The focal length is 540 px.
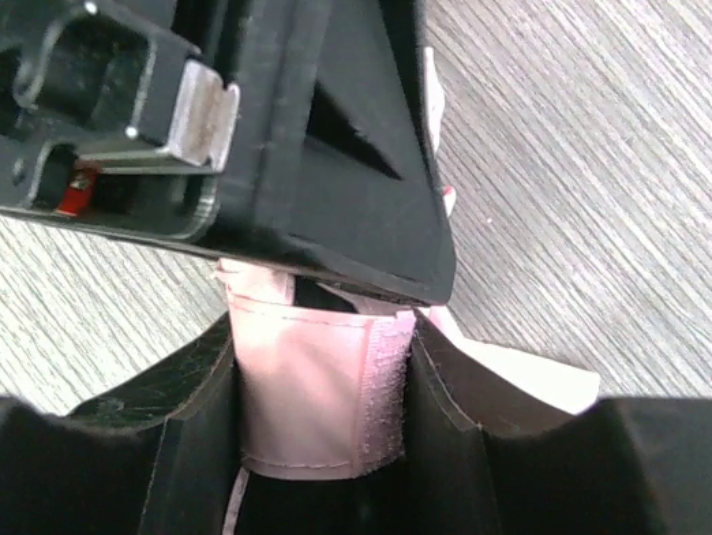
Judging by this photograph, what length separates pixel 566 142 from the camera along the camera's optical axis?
0.166 meters

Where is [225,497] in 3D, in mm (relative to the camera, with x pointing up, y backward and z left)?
(-41, -95, 23)

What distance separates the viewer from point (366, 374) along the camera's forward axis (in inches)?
4.19

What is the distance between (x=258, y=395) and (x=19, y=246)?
0.105m

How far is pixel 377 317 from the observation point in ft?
0.352

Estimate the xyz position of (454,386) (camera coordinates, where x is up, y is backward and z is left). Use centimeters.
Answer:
(-1.9, -8.8, -1.6)

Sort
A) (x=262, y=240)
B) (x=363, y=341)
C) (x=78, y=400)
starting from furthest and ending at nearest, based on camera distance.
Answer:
(x=78, y=400) > (x=363, y=341) > (x=262, y=240)

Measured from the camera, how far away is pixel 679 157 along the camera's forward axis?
16.7cm

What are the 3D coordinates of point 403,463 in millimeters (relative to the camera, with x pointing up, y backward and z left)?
(-43, -118, -10)

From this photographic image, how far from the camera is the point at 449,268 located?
12.6 cm

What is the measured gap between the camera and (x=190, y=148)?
0.158ft

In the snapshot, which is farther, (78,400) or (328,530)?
(78,400)

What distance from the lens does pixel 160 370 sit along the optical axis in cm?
9.3

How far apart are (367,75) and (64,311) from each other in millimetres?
123

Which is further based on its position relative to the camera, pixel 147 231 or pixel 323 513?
pixel 323 513

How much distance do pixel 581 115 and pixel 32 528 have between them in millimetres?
172

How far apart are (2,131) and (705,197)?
18.5 centimetres

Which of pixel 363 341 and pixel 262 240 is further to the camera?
pixel 363 341

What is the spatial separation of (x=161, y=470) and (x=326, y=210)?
44 mm

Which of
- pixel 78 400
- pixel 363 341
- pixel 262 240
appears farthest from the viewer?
pixel 78 400

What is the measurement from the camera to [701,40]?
0.555ft

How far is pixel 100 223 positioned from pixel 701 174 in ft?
0.573

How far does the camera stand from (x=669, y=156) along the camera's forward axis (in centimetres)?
16.7
